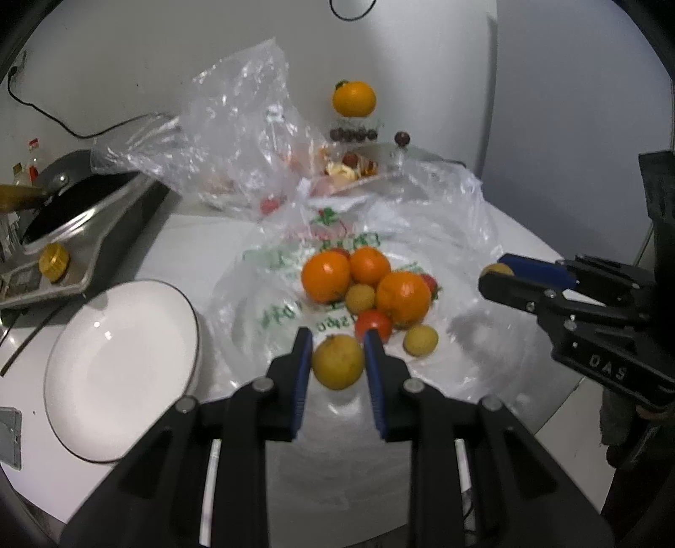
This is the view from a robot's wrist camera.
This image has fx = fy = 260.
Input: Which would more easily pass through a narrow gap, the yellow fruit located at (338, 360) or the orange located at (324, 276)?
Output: the yellow fruit
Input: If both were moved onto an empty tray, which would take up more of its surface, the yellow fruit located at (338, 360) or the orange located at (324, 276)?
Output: the orange
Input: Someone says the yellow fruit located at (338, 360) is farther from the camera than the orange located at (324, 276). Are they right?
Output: no
